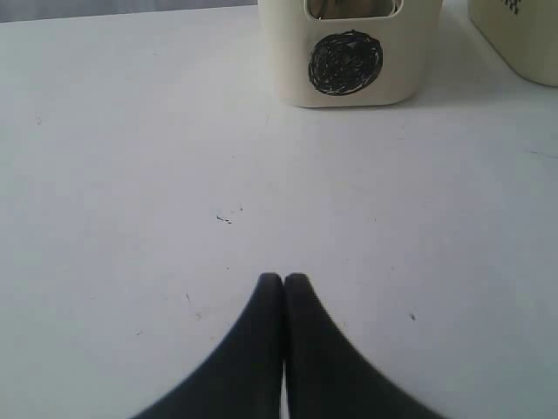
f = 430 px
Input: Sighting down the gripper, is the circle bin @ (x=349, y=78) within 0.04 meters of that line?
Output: no
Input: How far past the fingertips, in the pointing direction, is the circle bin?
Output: 0.283 meters
